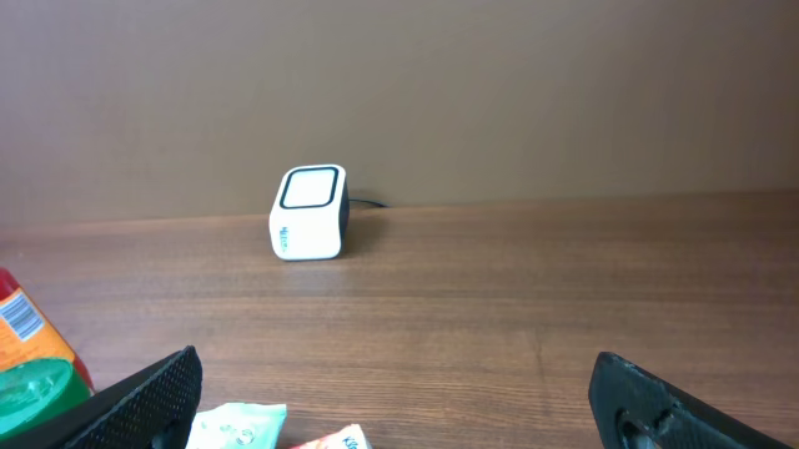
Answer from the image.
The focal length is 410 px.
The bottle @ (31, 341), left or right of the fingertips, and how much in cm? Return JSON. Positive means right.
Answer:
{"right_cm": -25.7}
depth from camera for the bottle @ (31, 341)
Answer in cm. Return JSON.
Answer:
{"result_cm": 28.3}
